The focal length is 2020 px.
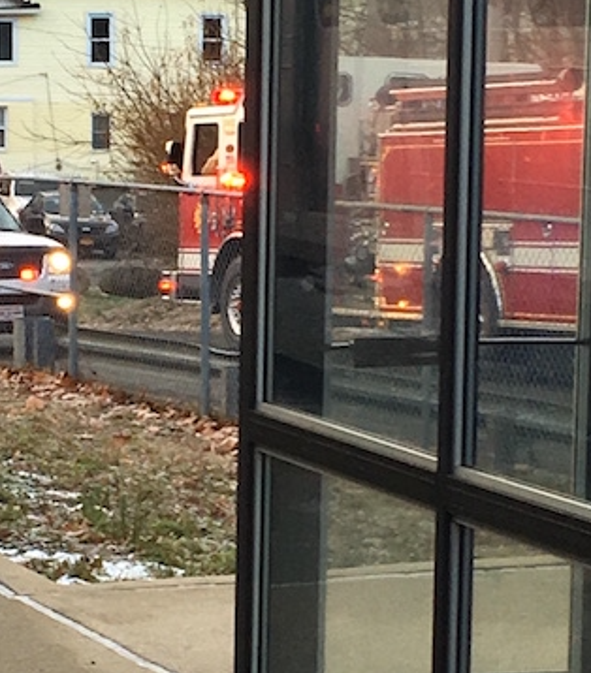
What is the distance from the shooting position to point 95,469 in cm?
1068

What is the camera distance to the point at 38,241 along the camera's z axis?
17.6 m

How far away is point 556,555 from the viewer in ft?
13.2

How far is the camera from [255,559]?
5.18 metres

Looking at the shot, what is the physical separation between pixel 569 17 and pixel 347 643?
1670 mm

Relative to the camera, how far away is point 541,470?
13.8 ft

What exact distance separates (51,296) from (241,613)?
1109cm

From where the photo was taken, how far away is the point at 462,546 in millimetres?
4360

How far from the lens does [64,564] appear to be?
820 cm

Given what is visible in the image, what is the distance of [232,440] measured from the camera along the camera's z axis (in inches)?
477

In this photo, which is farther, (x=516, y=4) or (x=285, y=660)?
(x=285, y=660)

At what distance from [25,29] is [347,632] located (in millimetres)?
53265

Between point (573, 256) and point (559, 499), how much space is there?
20.6 inches

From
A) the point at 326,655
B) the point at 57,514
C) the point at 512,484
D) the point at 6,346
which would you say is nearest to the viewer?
the point at 512,484

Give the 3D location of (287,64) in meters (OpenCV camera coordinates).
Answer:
(-0.02, -0.68, 5.03)

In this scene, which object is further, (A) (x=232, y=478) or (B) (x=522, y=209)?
(A) (x=232, y=478)

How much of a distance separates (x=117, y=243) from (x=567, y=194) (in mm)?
12370

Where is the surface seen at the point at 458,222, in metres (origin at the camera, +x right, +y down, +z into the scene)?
(0.35, -0.24, 4.31)

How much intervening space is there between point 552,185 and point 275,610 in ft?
4.97

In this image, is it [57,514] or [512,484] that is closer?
[512,484]

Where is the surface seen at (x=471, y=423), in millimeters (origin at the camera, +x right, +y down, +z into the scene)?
(377, 188, 4340)

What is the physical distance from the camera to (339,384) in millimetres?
4931

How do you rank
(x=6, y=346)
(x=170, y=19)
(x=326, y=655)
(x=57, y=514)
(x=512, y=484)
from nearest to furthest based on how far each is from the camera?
(x=512, y=484) < (x=326, y=655) < (x=57, y=514) < (x=6, y=346) < (x=170, y=19)
